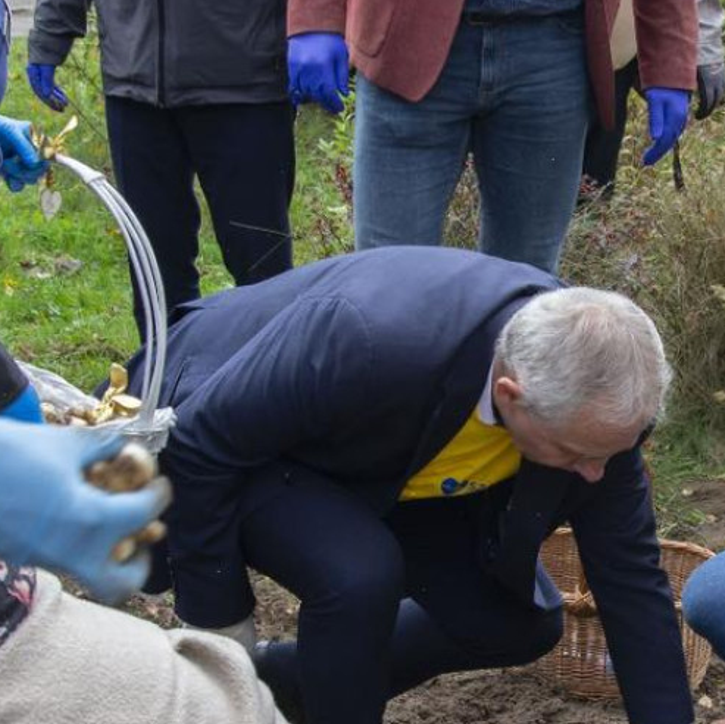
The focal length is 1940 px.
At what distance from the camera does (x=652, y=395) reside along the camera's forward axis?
2.77 metres

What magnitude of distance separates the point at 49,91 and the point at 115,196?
2185mm

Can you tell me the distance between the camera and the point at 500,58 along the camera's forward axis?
3927 mm

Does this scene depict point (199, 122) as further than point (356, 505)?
Yes

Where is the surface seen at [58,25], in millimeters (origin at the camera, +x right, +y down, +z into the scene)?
(-785, -867, 5004)

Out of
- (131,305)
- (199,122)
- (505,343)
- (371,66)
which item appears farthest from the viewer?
(131,305)

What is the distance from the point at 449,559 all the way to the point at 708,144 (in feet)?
8.08

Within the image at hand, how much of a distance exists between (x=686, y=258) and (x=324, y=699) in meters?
2.20

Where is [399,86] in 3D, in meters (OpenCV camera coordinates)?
(0.07, -0.55, 3.89)

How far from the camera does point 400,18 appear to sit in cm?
386

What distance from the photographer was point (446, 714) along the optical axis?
3.76 meters

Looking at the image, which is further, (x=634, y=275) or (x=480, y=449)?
(x=634, y=275)

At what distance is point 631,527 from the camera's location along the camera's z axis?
3.07 m

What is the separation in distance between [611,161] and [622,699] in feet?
6.67

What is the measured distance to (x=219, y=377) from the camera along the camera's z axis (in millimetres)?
3044

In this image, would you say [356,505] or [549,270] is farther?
[549,270]

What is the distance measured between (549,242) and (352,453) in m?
1.24

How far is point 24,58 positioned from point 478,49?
19.4 feet

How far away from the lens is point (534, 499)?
3.01m

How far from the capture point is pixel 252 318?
324 centimetres

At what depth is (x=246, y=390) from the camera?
9.74 ft

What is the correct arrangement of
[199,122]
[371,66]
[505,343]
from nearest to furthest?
[505,343], [371,66], [199,122]

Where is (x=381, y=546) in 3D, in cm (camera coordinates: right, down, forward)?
(3, 29, 303)
